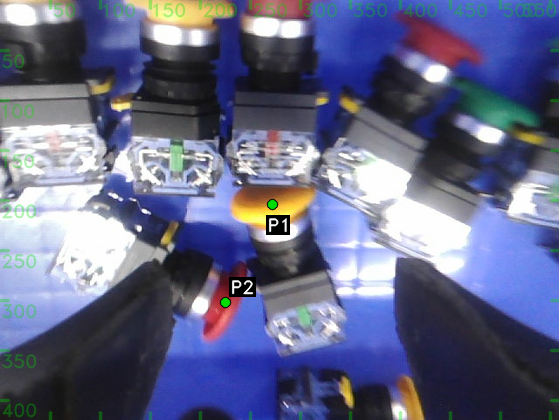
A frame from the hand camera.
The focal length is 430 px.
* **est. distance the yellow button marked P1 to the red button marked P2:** 49 mm
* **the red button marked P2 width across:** 12 mm
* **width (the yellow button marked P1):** 17 mm
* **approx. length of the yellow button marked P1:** 32 mm
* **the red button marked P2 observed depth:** 184 mm
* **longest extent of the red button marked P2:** 35 mm
